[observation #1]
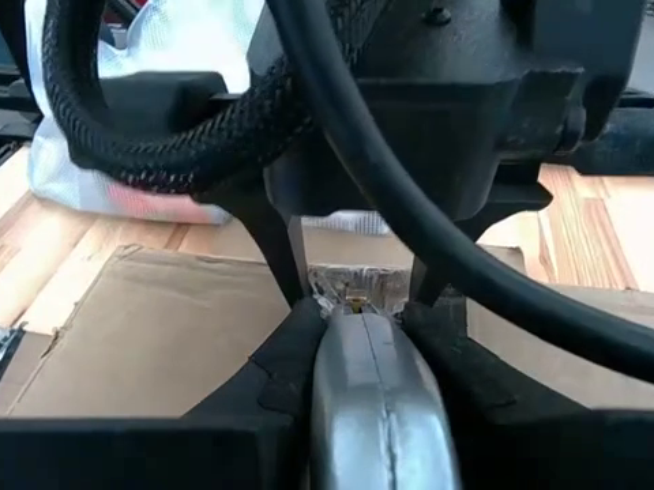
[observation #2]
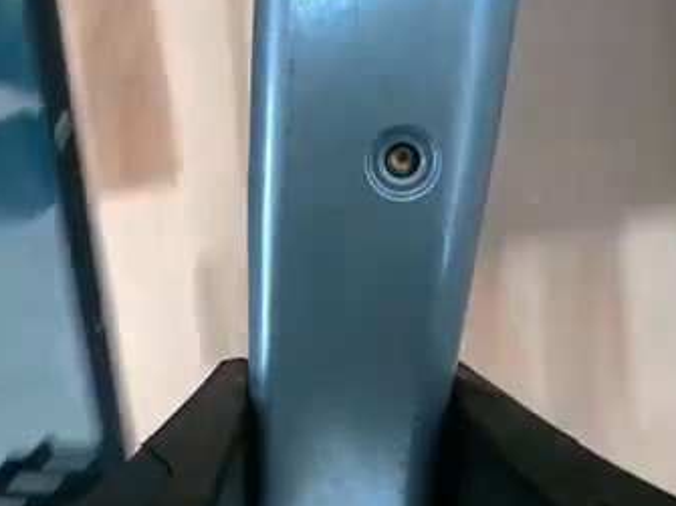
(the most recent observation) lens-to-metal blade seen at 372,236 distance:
7.8 centimeters
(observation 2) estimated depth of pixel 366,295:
8.0 centimeters
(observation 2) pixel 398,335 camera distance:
8.2 centimeters
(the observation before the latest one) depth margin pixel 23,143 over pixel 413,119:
39.5 centimeters
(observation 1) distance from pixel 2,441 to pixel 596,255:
41.9 centimeters
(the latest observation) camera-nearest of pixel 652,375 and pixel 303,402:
pixel 303,402
